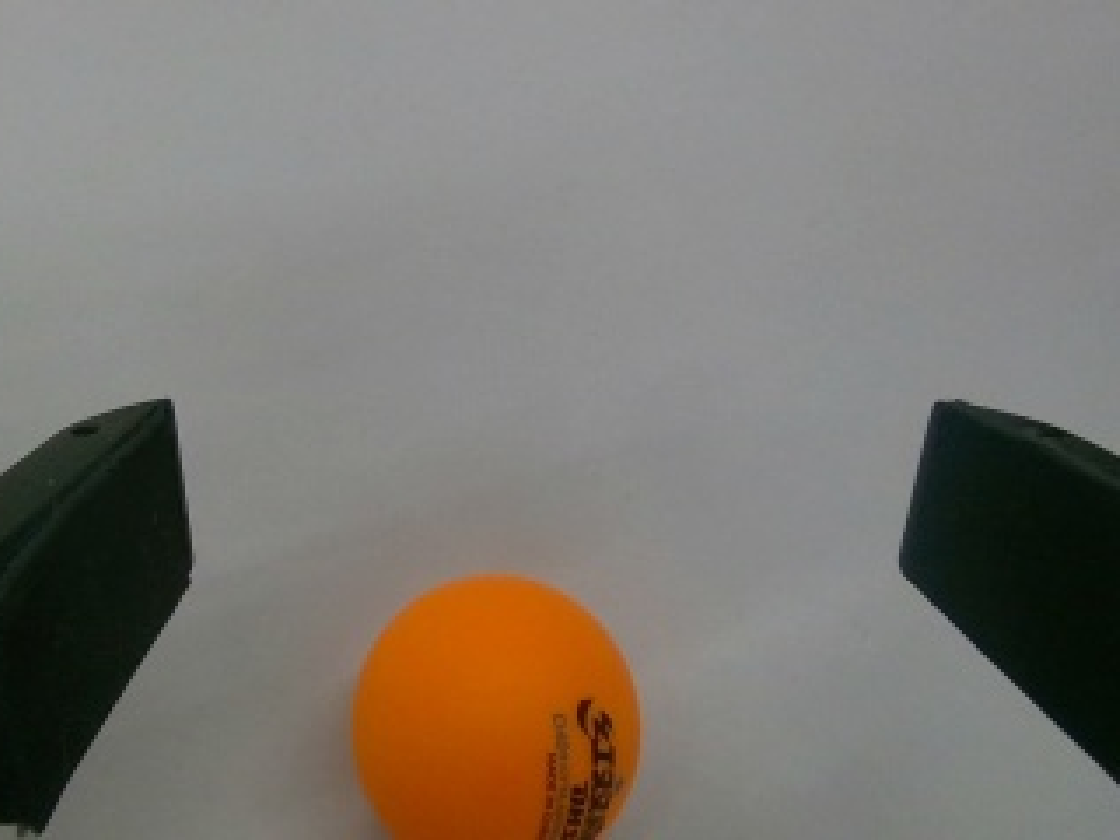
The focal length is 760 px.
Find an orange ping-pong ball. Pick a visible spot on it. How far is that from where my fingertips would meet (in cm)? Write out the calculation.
Where the fingertips would meet: at (533, 434), depth ≈ 11.2 cm
Orange ping-pong ball: at (498, 712), depth ≈ 9.1 cm
Forward = object depth - fingertip depth = 9.1 - 11.2 = -2.1 cm
Right of the fingertips ≈ -0.6 cm
Down from the fingertips ≈ 3.3 cm
Total distance = sqrt(forward^2 + right^2 + down^2) = sqrt((-2.1)^2 + (-0.6)^2 + 3.3^2) = 4.0 cm
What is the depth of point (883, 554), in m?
0.154
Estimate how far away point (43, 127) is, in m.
0.176
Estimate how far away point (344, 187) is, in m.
0.181
